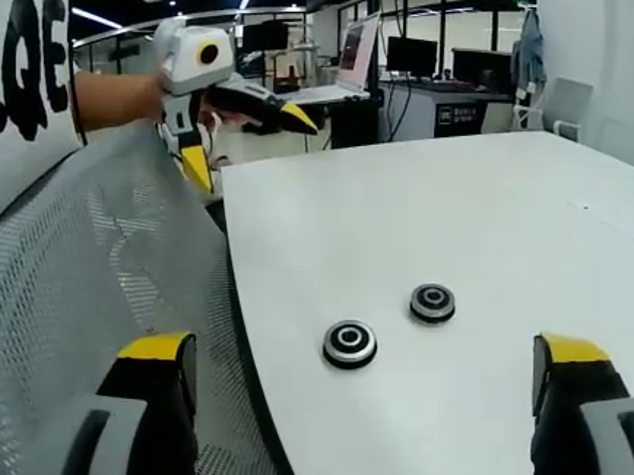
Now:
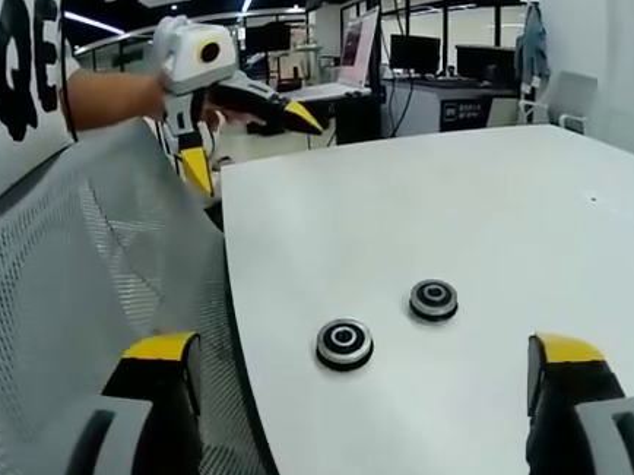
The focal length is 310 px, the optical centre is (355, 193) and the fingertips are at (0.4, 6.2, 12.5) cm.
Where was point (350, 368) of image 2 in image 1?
[356, 366]
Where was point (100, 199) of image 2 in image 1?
[108, 199]
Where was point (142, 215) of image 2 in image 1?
[147, 214]
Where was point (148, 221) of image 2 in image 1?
[153, 220]
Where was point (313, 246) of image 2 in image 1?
[314, 249]
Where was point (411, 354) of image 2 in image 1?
[412, 355]
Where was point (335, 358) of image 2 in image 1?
[341, 357]
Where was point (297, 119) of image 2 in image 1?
[293, 119]
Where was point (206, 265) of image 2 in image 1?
[209, 265]
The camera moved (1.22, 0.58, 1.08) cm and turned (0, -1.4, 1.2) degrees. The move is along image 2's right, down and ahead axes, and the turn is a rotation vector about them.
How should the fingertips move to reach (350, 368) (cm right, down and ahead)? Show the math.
Match in image 1: (356, 366)
Lens distortion: too large to triangulate
Depth by eye: about 20.7 cm
Right of the camera: about -0.4 cm
Down from the camera: about 13.1 cm
Offset = (right, down, depth) - fingertips = (-0.4, 13.1, 20.7) - (0.4, 6.2, 12.5) = (-0.8, 6.9, 8.2) cm
Between the fingers? no
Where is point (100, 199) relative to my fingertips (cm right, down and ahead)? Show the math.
Match in image 1: (108, 199)
Lens distortion: too large to triangulate
Depth by eye: about 19.2 cm
Right of the camera: about -21.2 cm
Down from the camera: about 0.5 cm
Offset = (right, down, depth) - fingertips = (-21.2, 0.5, 19.2) - (0.4, 6.2, 12.5) = (-21.6, -5.7, 6.7) cm
Between the fingers? no
